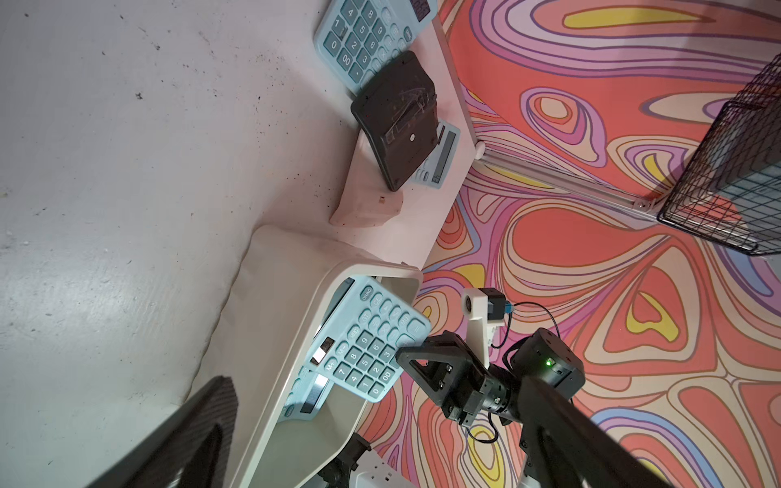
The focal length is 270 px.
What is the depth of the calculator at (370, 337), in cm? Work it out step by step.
Real span ~ 12.2 cm
Edge pixels: (340, 386), (396, 296)
Span in pixels = sqrt((396 - 340)**2 + (386 - 296)**2) = 106 px
Distance from the camera = focal length * real span / span in pixels = 270 * 12.2 / 106 = 31.1 cm
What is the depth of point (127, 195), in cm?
21.2
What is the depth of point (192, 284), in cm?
28.0
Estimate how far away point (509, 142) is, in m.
0.738
